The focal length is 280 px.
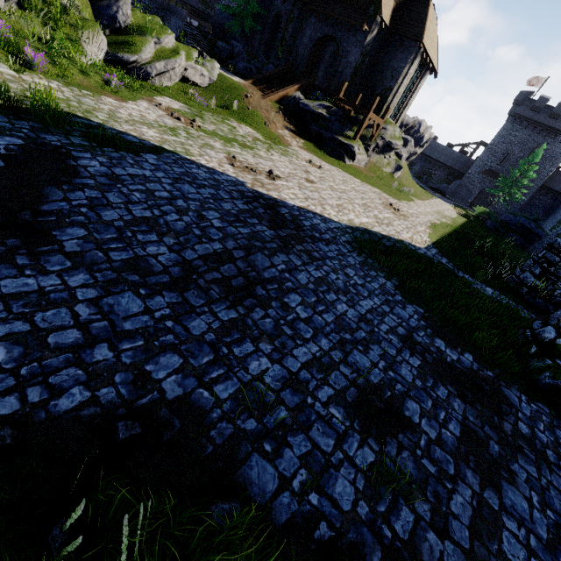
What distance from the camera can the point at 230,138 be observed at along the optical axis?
1329 cm

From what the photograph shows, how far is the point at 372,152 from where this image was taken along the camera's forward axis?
2483 centimetres

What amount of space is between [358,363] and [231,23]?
121 ft

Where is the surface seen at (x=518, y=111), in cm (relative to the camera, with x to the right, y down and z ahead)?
(3640, -2581, 4291)

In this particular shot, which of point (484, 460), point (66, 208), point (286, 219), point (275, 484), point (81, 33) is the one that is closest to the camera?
point (275, 484)

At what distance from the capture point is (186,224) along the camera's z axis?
582cm

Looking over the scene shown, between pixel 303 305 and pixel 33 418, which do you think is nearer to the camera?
pixel 33 418

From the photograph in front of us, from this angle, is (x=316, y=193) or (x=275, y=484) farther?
(x=316, y=193)

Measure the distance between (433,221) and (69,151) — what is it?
1928cm

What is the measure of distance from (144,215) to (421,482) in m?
6.23

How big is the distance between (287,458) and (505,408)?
5046 mm

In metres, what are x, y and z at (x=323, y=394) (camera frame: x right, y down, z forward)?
(0.64, 1.68, 4.12)

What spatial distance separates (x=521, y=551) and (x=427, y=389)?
219cm

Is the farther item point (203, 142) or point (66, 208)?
point (203, 142)

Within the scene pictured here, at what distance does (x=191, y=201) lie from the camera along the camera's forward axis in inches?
255

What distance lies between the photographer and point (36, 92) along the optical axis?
716cm

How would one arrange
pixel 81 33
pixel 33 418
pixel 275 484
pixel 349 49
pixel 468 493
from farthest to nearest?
1. pixel 349 49
2. pixel 81 33
3. pixel 468 493
4. pixel 275 484
5. pixel 33 418

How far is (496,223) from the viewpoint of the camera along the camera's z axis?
33531mm

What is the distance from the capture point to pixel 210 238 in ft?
19.0

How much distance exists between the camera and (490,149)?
46.2 m

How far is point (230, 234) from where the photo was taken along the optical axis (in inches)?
243

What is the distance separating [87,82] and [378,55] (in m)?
24.9

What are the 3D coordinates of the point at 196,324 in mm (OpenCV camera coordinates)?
(-1251, 661, 4191)
